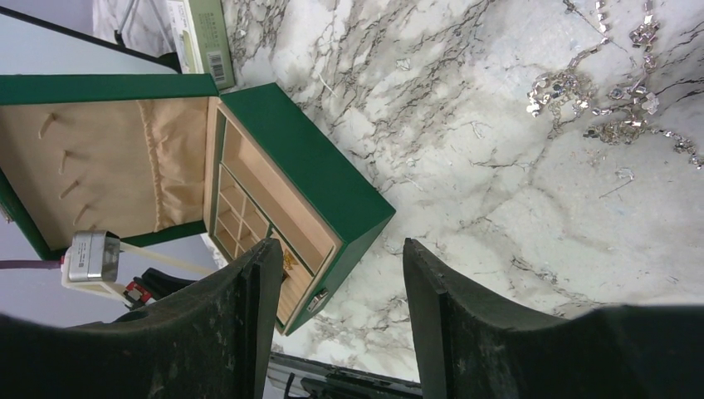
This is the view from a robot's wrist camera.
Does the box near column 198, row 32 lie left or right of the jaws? left
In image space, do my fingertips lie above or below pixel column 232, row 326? above
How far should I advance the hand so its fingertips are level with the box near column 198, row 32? approx. 10.5in
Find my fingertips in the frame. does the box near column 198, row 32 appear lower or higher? higher
